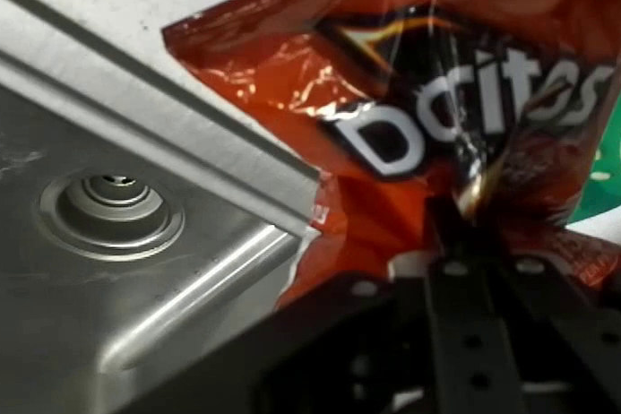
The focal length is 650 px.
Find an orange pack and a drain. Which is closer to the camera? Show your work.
Orange pack: at (424, 58), depth: about 13.1 cm
Drain: at (109, 218), depth: about 56.1 cm
Compare the depths: 13.1 < 56.1
Closer to the camera: orange pack
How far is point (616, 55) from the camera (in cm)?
13.2
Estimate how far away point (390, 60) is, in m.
0.13
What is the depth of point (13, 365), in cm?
60.2
